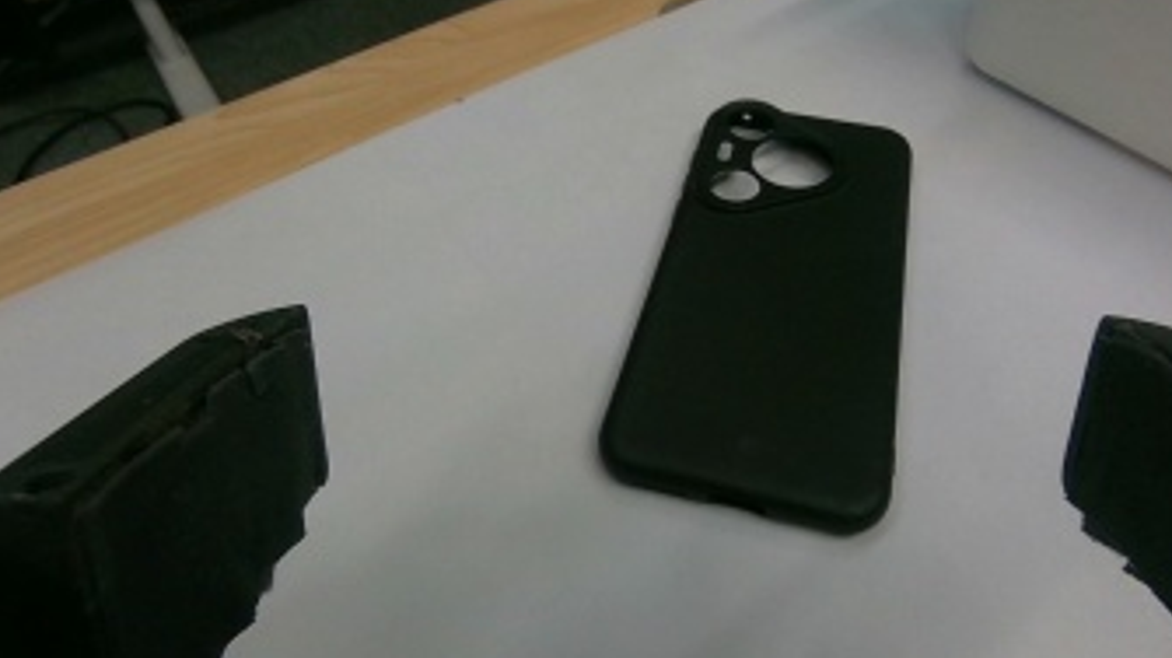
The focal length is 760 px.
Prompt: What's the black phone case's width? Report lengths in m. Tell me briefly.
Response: Around 0.076 m across.

